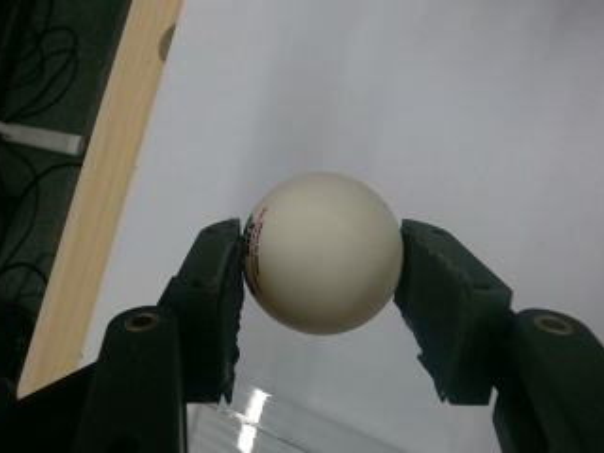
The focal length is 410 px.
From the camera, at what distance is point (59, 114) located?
1.424 metres

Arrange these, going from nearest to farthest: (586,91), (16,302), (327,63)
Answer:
(586,91)
(327,63)
(16,302)

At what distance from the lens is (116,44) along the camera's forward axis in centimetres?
138.3

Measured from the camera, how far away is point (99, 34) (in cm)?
141.6

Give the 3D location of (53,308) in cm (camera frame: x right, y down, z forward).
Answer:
(-28.1, 9.3, 45.0)

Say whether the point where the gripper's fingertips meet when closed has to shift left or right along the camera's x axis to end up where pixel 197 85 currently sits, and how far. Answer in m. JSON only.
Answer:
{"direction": "left", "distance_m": 0.111}

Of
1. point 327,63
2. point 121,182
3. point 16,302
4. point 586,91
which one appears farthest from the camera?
point 16,302

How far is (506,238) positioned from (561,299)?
5.3 centimetres

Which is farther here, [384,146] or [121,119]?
[121,119]

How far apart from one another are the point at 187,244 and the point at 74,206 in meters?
0.183

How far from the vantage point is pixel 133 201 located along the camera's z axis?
1.356 feet

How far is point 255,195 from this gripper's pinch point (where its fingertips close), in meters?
0.264

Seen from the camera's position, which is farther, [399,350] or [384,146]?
[384,146]

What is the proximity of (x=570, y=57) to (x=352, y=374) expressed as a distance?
0.287 m

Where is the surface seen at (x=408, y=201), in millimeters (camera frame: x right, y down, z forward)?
(84, -20, 328)

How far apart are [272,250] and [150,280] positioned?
1.142ft

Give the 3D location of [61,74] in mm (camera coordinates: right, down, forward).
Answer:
(-877, -554, 1447)

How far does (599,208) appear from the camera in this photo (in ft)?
0.941

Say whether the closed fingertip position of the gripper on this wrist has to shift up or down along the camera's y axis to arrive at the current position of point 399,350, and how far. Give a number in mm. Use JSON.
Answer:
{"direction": "down", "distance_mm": 86}

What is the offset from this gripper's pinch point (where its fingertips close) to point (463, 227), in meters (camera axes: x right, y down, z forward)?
(0.116, -0.007, 0.198)

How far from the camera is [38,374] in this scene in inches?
17.37

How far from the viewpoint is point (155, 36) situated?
46.4cm

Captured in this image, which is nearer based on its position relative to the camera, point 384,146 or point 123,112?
point 384,146

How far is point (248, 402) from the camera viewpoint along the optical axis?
34.3 centimetres

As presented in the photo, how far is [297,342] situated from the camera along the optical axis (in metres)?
0.339

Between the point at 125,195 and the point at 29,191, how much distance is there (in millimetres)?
1244

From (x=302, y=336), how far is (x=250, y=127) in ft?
0.641
